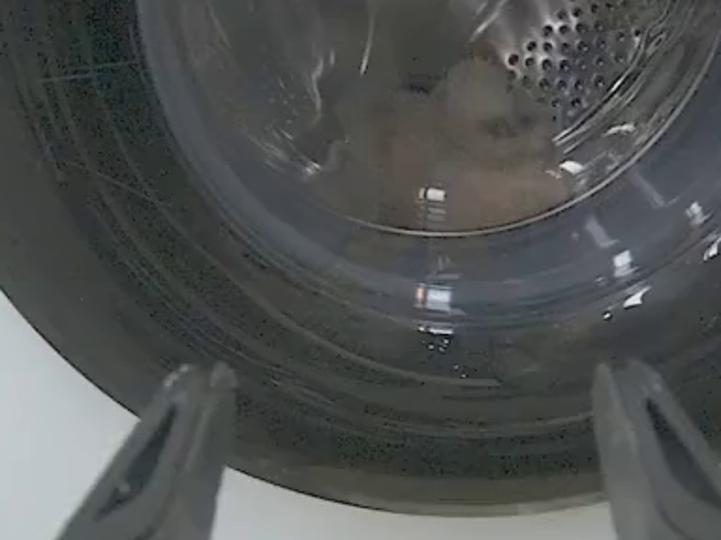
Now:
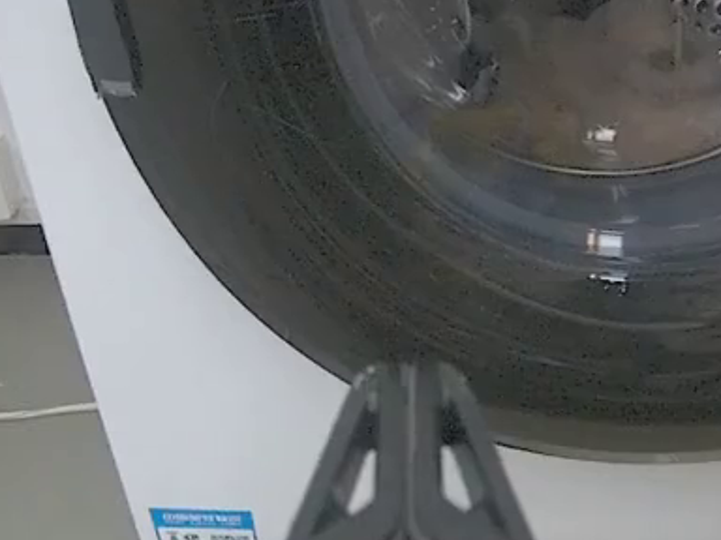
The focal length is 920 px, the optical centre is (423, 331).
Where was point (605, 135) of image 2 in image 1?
[435, 195]
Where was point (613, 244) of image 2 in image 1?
[441, 298]
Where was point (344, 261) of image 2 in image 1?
[182, 323]
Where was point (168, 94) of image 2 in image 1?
out of view
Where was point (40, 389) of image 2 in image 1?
out of view
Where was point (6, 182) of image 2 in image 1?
out of view
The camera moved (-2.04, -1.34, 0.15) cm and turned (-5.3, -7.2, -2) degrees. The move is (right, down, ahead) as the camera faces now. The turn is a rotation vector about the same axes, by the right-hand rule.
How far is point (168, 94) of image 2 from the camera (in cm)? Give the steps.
In image 1: out of view, so can't triangulate
Depth ~ 39.5 cm
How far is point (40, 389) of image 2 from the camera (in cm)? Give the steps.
In image 1: out of view, so can't triangulate
Depth ~ 93.7 cm
